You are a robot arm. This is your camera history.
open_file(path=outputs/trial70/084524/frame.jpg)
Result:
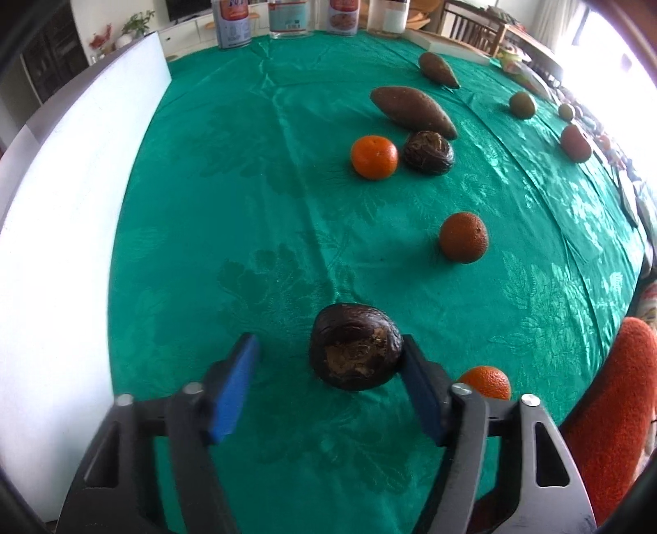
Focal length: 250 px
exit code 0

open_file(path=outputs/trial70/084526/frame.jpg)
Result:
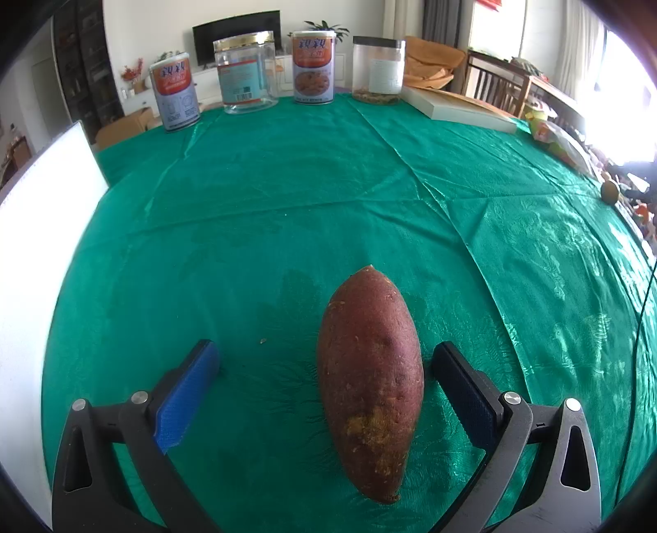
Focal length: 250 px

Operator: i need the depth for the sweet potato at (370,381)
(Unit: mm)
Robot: roughly 73 mm
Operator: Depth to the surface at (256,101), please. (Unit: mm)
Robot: roughly 303 mm
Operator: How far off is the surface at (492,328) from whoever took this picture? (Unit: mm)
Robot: roughly 117 mm
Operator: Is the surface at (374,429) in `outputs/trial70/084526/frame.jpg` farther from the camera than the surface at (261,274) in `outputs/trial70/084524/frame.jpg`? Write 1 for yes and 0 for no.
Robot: 0
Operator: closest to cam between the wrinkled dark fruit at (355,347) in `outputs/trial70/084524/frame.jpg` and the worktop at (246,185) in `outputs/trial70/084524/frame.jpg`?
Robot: the wrinkled dark fruit
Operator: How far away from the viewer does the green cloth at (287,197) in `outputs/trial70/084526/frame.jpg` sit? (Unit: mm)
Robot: roughly 180 mm
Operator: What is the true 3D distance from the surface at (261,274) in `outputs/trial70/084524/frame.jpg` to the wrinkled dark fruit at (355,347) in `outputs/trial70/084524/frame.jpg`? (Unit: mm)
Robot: roughly 70 mm
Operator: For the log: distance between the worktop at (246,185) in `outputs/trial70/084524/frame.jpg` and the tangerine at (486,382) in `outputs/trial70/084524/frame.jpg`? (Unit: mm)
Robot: roughly 190 mm
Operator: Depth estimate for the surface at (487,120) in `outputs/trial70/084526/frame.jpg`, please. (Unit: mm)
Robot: roughly 308 mm
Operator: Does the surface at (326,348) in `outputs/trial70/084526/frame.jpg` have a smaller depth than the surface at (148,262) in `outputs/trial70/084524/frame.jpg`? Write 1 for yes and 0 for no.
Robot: 1
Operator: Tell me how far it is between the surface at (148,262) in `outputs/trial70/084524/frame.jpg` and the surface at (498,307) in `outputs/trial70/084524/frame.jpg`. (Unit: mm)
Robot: roughly 235 mm
